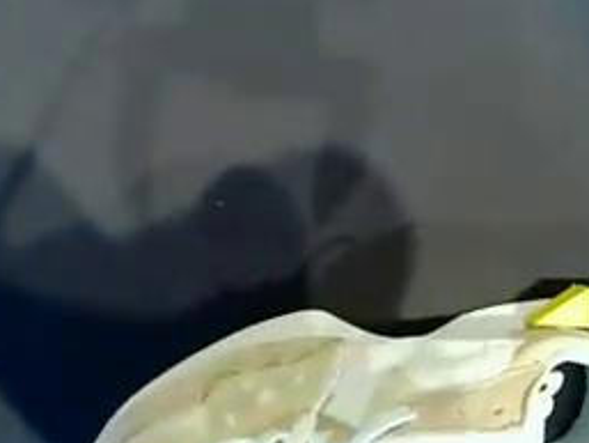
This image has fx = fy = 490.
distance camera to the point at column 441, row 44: 0.27 m
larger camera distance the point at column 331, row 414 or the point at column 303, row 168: the point at column 303, row 168
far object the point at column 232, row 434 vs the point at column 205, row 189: the point at column 205, row 189
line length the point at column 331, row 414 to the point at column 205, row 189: 0.13 m
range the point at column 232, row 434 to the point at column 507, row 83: 0.25 m
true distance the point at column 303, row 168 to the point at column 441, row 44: 0.12 m
